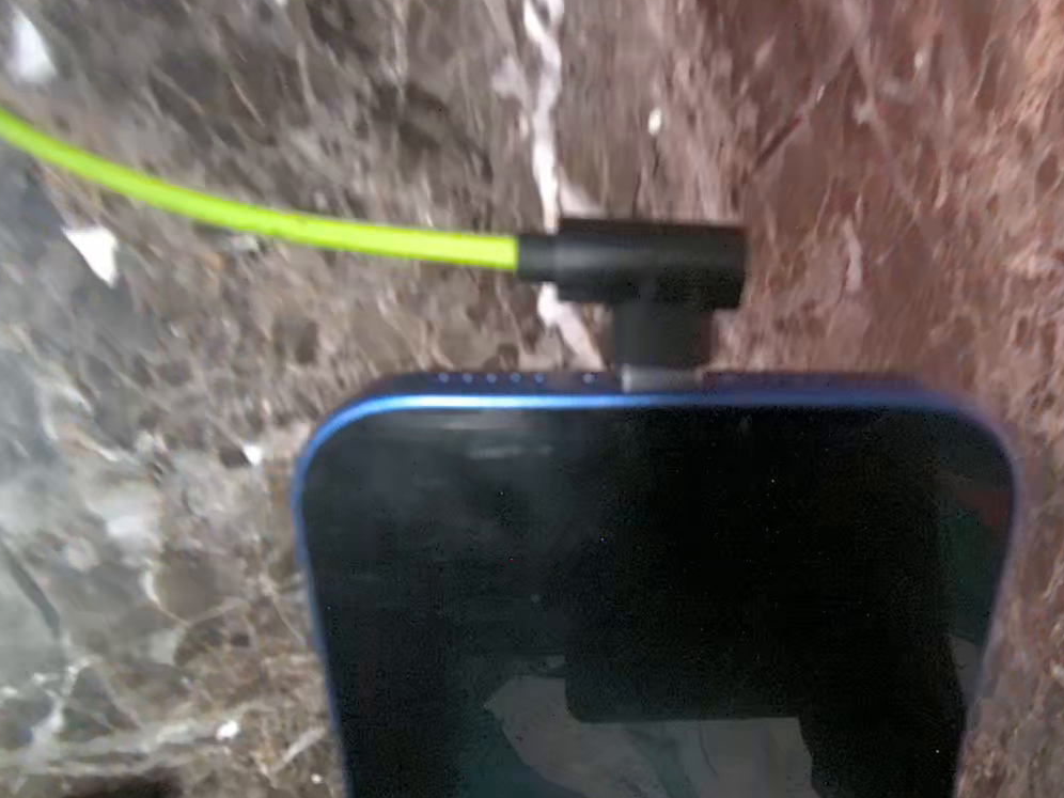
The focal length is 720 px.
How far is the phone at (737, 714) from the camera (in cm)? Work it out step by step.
True size ≈ 6.5 cm
Edges: (332, 714), (969, 714)
Size in pixels = 969 - 332 = 637 px
Depth = focal length × true size / size in pixels = 720 × 6.5 / 637 = 7.3 cm
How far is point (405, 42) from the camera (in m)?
0.130
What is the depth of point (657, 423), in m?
0.062
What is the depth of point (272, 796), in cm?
14.2
